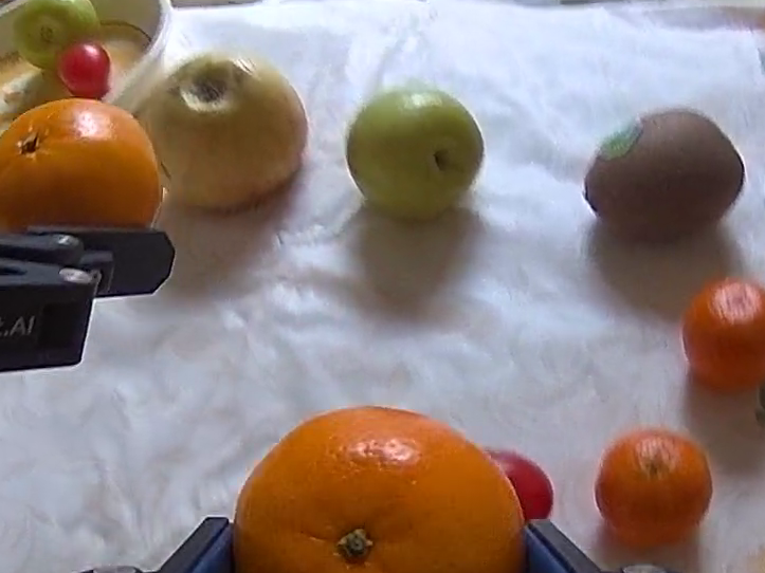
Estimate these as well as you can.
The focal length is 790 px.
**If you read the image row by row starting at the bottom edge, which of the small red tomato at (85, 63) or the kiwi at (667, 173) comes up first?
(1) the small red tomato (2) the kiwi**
2

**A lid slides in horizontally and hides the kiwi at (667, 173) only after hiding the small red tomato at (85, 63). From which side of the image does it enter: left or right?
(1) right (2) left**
2

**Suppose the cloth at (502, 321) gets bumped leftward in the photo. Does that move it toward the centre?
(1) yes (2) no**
1

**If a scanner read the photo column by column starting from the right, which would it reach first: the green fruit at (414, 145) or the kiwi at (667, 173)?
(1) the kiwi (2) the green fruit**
1

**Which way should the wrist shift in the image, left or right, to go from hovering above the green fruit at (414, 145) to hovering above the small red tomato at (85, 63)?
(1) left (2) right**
1

